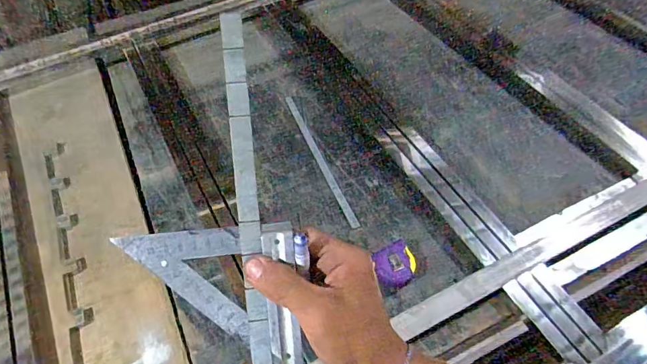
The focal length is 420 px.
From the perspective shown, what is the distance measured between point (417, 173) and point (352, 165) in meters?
0.136

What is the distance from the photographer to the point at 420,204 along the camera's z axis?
80.1 centimetres

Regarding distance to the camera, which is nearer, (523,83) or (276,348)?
(276,348)

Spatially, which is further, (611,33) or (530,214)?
(611,33)

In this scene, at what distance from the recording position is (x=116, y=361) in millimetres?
657

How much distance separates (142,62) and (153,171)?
349 millimetres

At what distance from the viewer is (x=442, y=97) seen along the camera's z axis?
3.213ft

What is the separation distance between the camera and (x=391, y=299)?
69.8 cm

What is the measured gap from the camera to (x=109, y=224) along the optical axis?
0.805 metres

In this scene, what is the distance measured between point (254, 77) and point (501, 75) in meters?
0.592

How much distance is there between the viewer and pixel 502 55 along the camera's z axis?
39.91 inches

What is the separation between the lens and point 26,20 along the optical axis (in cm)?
153.5

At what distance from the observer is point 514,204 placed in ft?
2.673

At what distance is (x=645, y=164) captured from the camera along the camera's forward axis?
82.6 cm

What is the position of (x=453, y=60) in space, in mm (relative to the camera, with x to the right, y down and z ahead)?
(315, -294, 1033)

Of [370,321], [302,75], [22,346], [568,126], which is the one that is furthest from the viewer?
[302,75]

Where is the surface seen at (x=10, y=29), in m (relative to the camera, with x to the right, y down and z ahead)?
(-1.134, -0.550, 1.524)

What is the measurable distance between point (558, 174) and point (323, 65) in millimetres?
573

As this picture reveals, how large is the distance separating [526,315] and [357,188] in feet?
1.206

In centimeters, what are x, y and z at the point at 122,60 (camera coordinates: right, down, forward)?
(-50.8, -30.6, 106.8)

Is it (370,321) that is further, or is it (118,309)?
(118,309)

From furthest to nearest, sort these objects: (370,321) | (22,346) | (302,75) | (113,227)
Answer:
1. (302,75)
2. (113,227)
3. (22,346)
4. (370,321)

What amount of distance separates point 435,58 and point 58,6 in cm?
139.3
